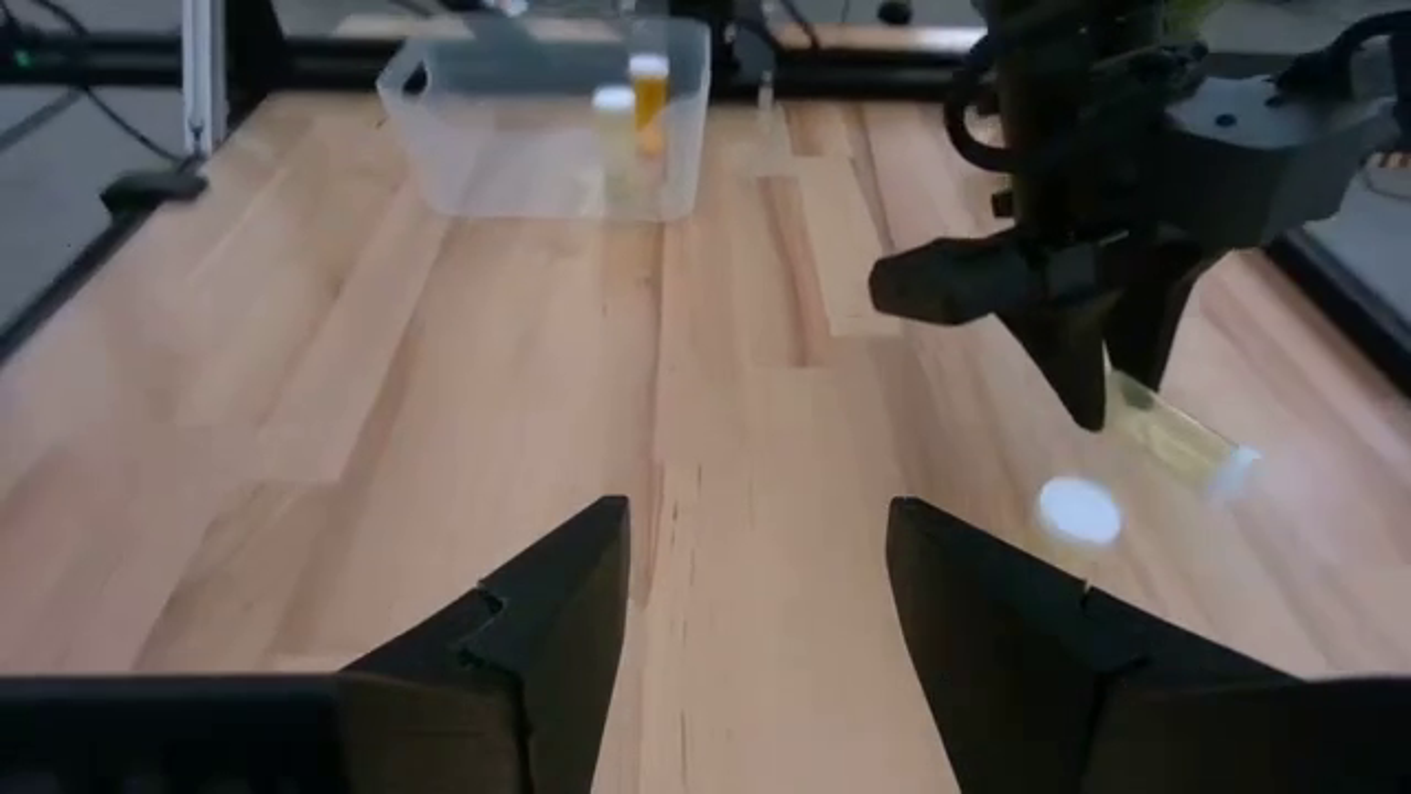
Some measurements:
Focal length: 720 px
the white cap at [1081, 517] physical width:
2.7 cm.
